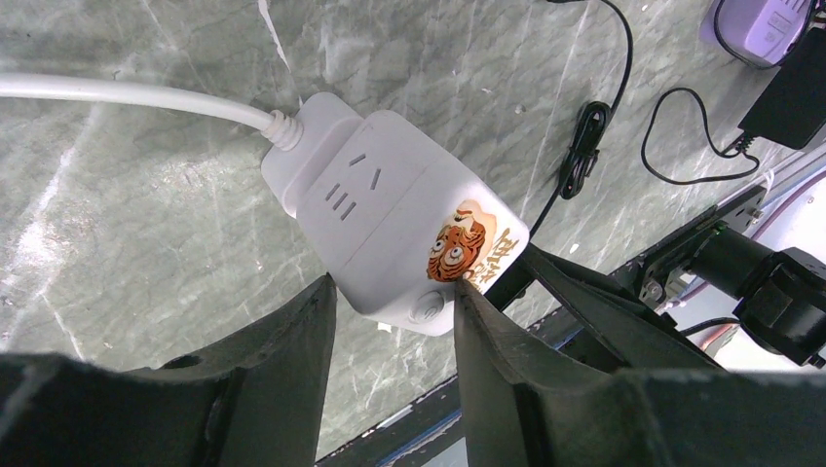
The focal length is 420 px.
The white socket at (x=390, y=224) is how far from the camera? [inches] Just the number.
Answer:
5.0
